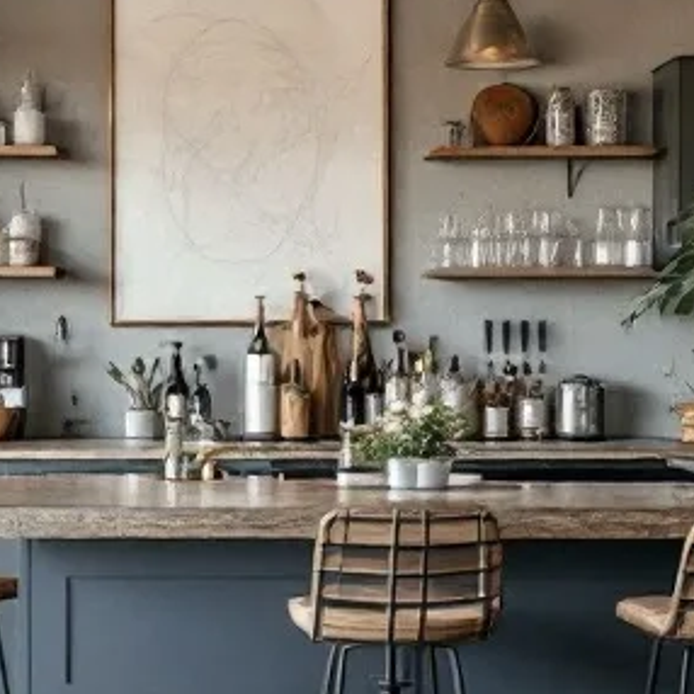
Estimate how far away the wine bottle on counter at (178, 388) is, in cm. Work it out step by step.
Edges: (177, 342), (177, 421)
True size ~ 30.0 cm
Size in pixels = 421 - 342 = 79 px
Focal length ~ 2050 px
Distance = focal length * true size / size in pixels = 2050 * 30.0 / 79 = 778.5 cm
